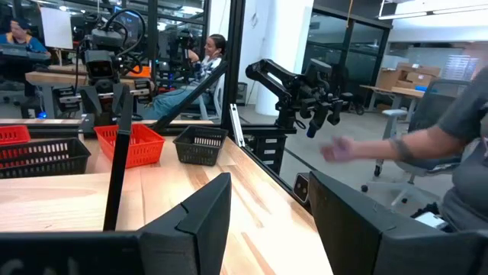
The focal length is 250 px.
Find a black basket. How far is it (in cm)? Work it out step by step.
Pixel: (203, 149)
Edges: (174, 142), (221, 148)
Apparent size = √((221 - 174)² + (148 - 142)²) = 47 px
Actual size ≈ 11.1 cm
Depth = focal length · actual size / apparent size = 250 · 11.1 / 47 = 59.0 cm
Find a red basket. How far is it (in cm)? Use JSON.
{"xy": [146, 146], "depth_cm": 53.6}
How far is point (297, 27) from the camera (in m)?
3.81
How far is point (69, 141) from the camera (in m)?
0.51
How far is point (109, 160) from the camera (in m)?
0.55
